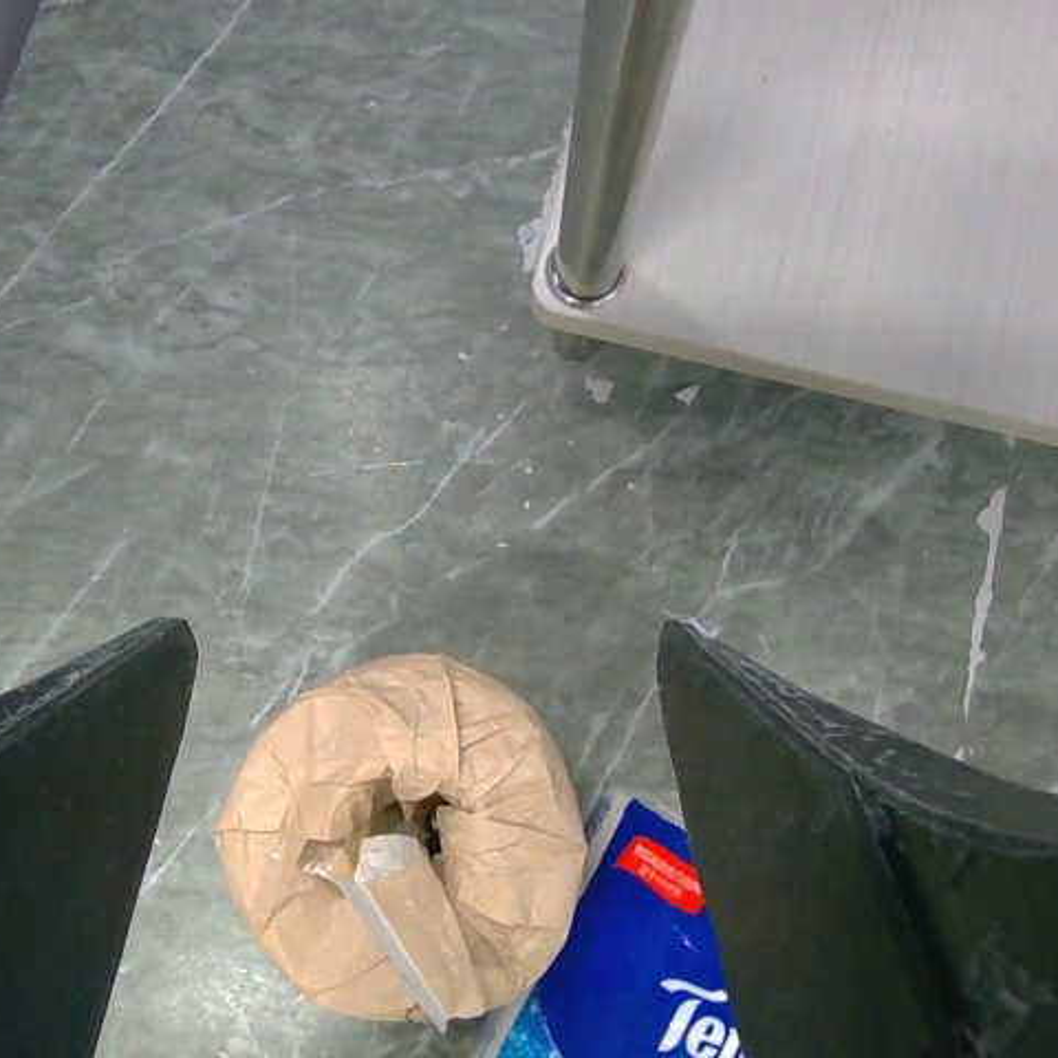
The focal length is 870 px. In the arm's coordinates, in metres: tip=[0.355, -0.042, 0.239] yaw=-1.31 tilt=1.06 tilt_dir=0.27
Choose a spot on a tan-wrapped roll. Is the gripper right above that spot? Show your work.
Tan-wrapped roll: pixel (411, 728)
Going straight down, the gripper lands at: (474, 667)
Gap right in the picture ≈ -0.017 m
Gap up in the picture ≈ -0.017 m
Picture right, in the arm's axes = (cos(yaw), sin(yaw)) = (cos(-1.31), sin(-1.31)) = (0.258, -0.966)
Picture up, in the arm's axes = (-sin(yaw), cos(yaw)) = (0.966, 0.258)
Move = gap right × picture right + gap up × picture up = -0.017 × (0.258, -0.966) + (-0.017) × (0.966, 0.258) = (-0.021, 0.012) m
Target = tip + move = (0.355, -0.042) + (-0.021, 0.012) = (0.334, -0.030) m
Distance to move = √((-0.021)² + 0.012²) = 0.024 m
Lined up (within 0.02 m)? 0.024 ≥ 0.02, so no
